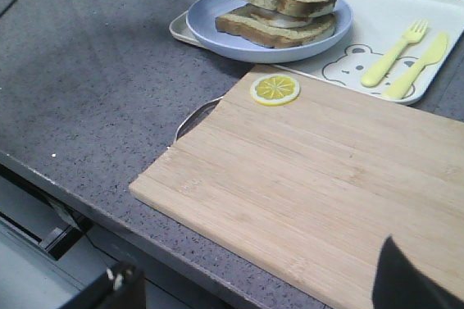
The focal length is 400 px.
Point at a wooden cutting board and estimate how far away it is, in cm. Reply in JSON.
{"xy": [301, 185], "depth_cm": 38.0}
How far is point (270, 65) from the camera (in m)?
0.513
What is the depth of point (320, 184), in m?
0.379
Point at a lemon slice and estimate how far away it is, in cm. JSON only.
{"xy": [273, 89], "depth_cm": 47.3}
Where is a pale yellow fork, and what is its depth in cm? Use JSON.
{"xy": [413, 34], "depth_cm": 54.2}
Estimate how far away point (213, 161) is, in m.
0.411
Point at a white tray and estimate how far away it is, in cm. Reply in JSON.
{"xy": [383, 11], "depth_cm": 59.9}
